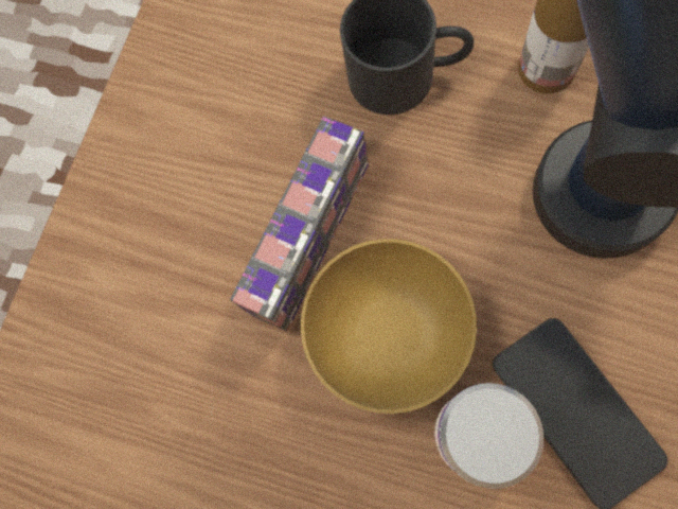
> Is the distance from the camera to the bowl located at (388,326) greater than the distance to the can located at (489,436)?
Yes
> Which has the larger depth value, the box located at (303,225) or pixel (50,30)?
Pixel (50,30)
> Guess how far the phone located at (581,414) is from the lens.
58.8 cm
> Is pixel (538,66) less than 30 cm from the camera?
No
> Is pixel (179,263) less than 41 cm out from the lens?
No
